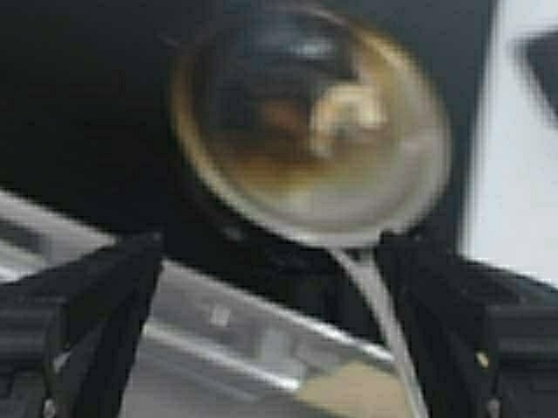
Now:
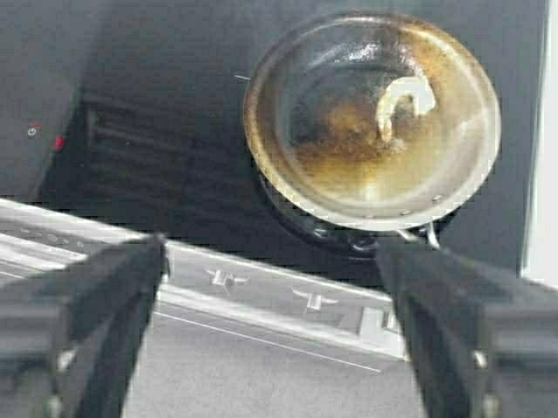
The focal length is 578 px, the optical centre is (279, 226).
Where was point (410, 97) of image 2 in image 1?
[351, 106]
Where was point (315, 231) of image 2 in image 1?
[239, 235]
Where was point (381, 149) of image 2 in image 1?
[317, 156]
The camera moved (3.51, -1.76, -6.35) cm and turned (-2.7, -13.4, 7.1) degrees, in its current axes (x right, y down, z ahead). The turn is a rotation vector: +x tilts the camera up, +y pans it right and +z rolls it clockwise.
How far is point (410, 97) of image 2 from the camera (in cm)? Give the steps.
Match in image 1: (351, 106)
Lens distortion: small
With the camera's turn undone = (351, 106) rotated by (2.7, 13.4, -7.1) degrees = (478, 52)
Parallax in x = 478 - 410 = 68 px
Pixels from centre = 478 - 279 = 199 px
Depth = (focal length * move right - pixels from centre * move ahead) / parallax = (578 * 3.51 - 199 * (-6.35)) / 68 = (2028.78 - (-1263.65)) / 68 = 3292.43 / 68 = 48.4 cm
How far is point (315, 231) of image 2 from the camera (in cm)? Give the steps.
Match in image 1: (239, 235)
Lens distortion: small
With the camera's turn undone = (239, 235) rotated by (2.7, 13.4, -7.1) degrees = (375, 204)
Parallax in x = 375 - 315 = 60 px
Pixels from centre = 375 - 279 = 96 px
Depth = (focal length * move right - pixels from centre * move ahead) / parallax = (578 * 3.51 - 96 * (-6.35)) / 60 = (2028.78 - (-609.6)) / 60 = 2638.38 / 60 = 44.0 cm
